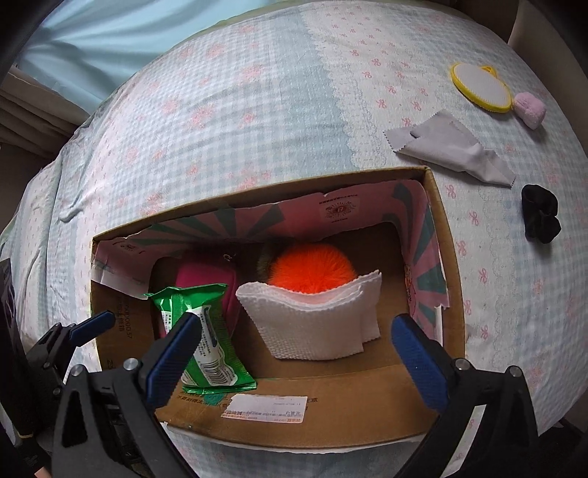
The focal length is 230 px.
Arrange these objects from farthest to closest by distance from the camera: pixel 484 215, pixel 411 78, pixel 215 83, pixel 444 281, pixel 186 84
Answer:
1. pixel 186 84
2. pixel 215 83
3. pixel 411 78
4. pixel 484 215
5. pixel 444 281

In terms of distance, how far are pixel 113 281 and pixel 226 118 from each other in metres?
0.259

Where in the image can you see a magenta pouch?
(206, 276)

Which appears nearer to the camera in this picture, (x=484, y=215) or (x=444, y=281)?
(x=444, y=281)

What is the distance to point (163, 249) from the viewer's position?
21.6cm

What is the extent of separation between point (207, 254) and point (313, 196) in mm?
128

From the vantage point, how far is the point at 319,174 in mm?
232

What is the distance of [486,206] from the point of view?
0.591 feet

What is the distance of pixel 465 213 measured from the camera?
0.612 ft

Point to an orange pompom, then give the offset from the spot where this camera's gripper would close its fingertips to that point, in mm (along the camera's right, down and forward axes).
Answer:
[312,270], offset (12, -23, 32)

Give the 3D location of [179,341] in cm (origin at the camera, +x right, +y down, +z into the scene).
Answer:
(-5.1, 4.0, 8.5)

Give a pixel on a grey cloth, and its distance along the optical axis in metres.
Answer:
(452, 147), 0.191 metres

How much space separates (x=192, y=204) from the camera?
0.143 meters

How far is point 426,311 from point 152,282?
11.96 inches

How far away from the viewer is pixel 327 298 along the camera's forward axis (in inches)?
5.77

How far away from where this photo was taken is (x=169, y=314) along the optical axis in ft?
0.522

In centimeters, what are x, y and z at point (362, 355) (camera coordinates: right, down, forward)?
(6.5, 9.9, 19.2)

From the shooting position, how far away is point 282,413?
138mm

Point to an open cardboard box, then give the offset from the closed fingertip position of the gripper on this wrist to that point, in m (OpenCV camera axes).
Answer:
[447, 257], offset (0.085, -0.033, -0.023)

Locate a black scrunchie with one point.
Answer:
(540, 213)

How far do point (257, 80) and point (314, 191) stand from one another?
0.268 m

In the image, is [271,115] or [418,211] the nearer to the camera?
[418,211]

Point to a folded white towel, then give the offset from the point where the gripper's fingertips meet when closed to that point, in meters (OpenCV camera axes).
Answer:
[316, 324], offset (0.015, 0.014, 0.024)
